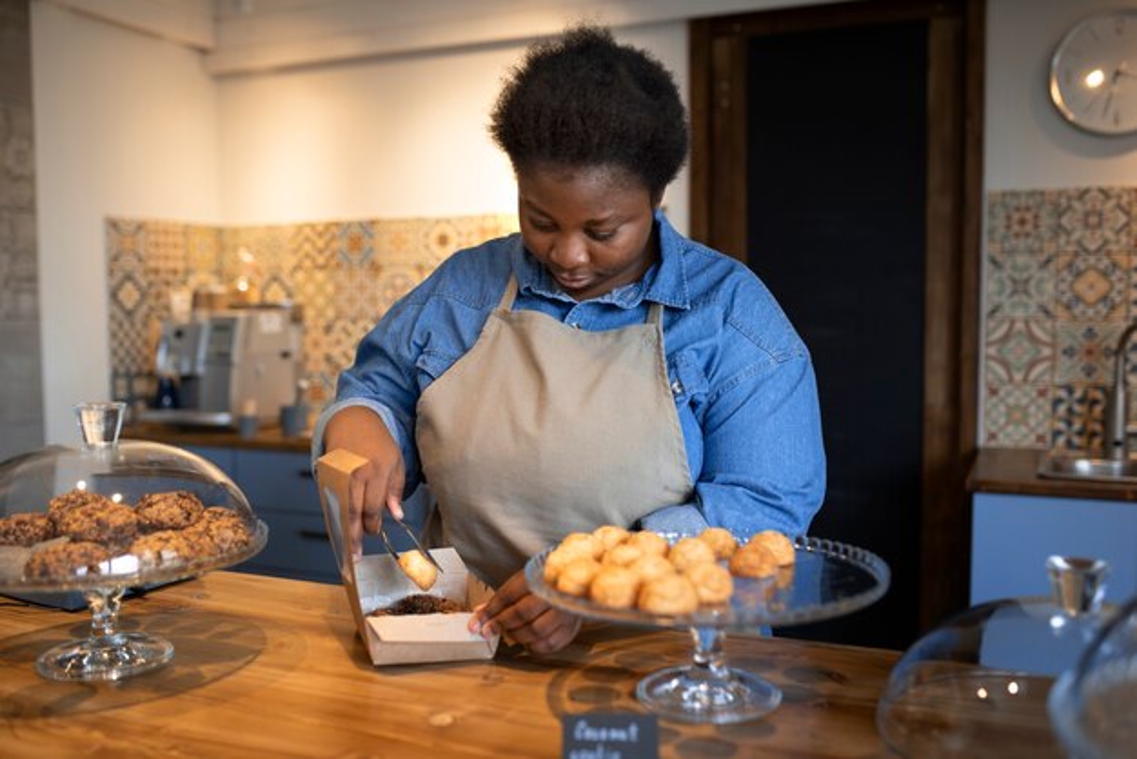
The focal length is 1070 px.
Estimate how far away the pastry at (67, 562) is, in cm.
119.1
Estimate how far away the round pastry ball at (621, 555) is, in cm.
112.7
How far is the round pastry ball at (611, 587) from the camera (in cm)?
104.2
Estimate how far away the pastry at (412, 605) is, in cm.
135.5
